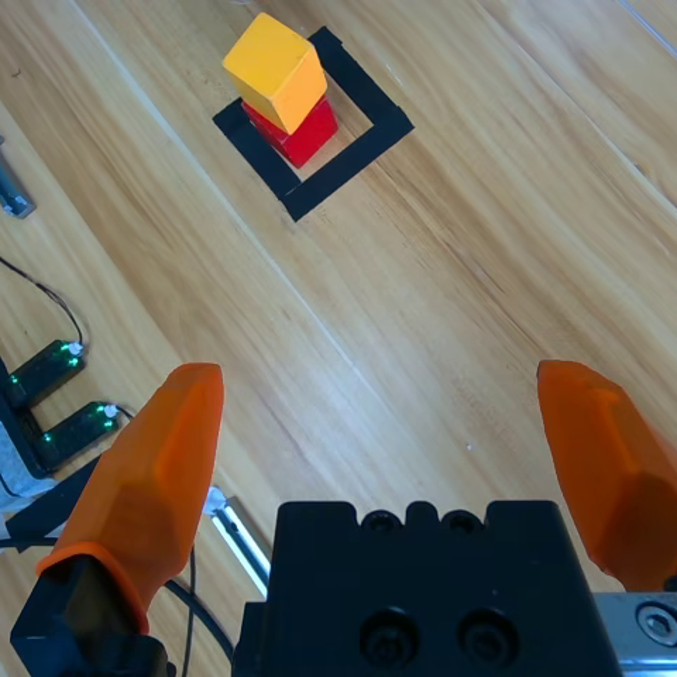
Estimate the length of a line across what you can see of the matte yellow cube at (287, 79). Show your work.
Actual size ≈ 5.4 cm
Endpoints: (237, 41), (316, 102)
Size in pixels = √((316 - 237)² + (102 - 41)²) = 100 px
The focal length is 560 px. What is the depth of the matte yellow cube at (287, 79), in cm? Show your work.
Depth = focal length × actual size / size in pixels = 560 × 5.4 / 100 = 30.2 cm
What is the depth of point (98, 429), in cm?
36.8
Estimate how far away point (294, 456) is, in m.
0.359
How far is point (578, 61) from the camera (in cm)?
35.7
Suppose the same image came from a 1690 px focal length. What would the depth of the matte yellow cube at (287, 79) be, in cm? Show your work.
Depth = focal length × actual size / size in pixels = 1690 × 5.4 / 100 = 91.3 cm
